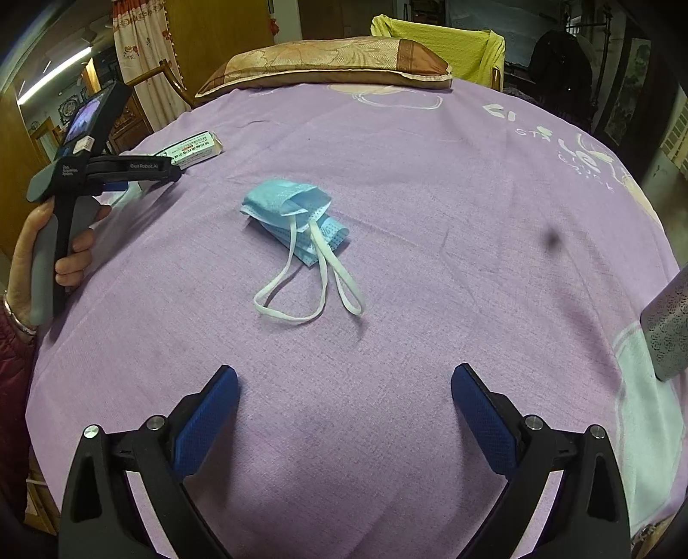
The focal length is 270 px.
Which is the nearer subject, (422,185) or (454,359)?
(454,359)

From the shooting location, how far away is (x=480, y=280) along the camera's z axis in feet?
0.46

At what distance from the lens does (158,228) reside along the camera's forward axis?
0.19 metres

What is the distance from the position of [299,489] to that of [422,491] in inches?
2.02

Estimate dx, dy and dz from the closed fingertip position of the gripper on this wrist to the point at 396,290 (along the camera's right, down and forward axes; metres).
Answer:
(0.026, -0.038, 0.010)

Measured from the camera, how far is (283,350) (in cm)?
12.4

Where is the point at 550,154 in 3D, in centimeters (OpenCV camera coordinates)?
(28.0, -19.0, 24.3)

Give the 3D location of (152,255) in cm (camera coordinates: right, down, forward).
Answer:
(-15.3, -3.0, 16.8)

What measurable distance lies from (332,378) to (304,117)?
12.79 inches

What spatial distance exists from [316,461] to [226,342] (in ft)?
0.24

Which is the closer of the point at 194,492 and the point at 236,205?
the point at 194,492

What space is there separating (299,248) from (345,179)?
0.08m

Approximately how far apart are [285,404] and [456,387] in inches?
2.99

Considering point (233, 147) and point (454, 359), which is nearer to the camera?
point (454, 359)

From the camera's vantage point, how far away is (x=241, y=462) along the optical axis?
3.72 inches

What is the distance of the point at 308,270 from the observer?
0.490 ft

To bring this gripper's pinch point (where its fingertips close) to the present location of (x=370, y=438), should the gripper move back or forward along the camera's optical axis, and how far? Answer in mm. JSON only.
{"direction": "back", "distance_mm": 29}

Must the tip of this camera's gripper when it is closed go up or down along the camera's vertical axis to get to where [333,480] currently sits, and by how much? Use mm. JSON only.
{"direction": "down", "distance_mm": 41}

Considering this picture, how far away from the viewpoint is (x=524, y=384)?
105mm

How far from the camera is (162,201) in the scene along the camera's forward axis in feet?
0.69

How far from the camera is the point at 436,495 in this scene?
8.3cm

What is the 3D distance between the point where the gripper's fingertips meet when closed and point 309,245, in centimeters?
6.8

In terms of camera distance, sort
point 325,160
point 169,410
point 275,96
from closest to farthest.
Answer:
1. point 169,410
2. point 325,160
3. point 275,96

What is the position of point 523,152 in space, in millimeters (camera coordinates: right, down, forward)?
(215, -171, 234)

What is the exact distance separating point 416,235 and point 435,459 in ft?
0.42

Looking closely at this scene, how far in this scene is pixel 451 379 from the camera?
4.31 inches

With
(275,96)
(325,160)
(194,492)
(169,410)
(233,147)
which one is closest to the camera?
(194,492)
